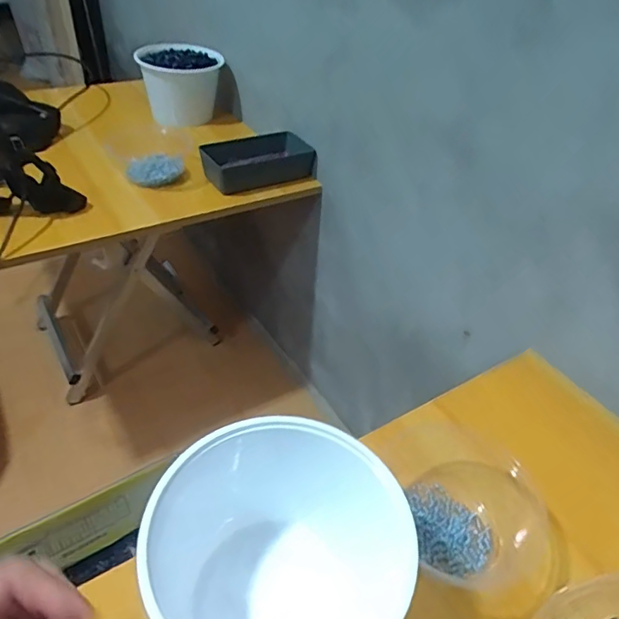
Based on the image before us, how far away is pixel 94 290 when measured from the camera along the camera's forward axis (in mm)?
1327

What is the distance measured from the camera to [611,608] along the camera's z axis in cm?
36.0

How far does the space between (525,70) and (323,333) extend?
65.2 cm

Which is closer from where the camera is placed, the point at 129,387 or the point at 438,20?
the point at 438,20

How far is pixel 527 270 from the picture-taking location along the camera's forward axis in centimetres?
60.3

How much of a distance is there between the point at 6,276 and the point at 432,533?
1165mm

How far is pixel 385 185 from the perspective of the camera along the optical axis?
77.9 cm

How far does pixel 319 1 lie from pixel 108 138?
0.455 metres

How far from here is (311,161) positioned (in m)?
0.902

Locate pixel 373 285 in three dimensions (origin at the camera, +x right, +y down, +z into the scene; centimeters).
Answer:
(11.2, -4.3, 90.8)

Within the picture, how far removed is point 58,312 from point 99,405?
322mm

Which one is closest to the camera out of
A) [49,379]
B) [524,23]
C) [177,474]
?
[177,474]

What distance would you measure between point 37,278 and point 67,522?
678mm

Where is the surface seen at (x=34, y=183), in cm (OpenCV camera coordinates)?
(-40.1, -18.4, 75.8)

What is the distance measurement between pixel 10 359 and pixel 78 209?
2.453 feet

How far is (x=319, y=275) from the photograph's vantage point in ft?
3.419

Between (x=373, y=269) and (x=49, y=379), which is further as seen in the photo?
(x=49, y=379)

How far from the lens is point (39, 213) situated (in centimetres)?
75.4

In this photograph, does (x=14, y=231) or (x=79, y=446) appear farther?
(x=79, y=446)

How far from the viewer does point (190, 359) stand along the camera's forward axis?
4.270 ft

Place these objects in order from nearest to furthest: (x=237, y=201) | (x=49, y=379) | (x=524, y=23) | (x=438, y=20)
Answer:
(x=524, y=23) → (x=438, y=20) → (x=237, y=201) → (x=49, y=379)

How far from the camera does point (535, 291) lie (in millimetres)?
603

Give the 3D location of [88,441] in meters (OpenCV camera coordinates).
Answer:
(-0.467, 0.279, 1.097)
